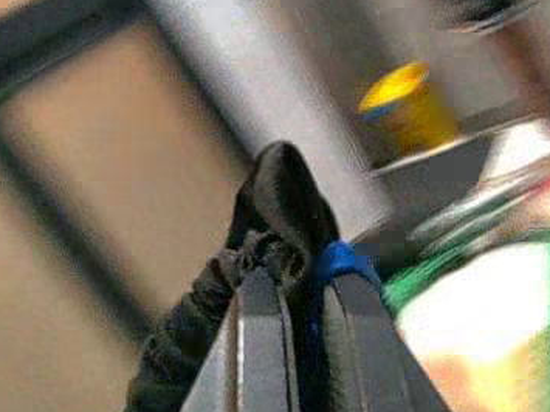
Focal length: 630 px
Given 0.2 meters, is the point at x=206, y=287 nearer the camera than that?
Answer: Yep.
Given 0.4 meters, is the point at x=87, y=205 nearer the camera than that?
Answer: Nope.
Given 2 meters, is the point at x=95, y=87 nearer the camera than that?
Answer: Yep.
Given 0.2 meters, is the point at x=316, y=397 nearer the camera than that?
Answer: Yep.
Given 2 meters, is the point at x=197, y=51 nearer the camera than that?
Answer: Yep.
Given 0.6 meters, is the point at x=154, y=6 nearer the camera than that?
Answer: Nope.
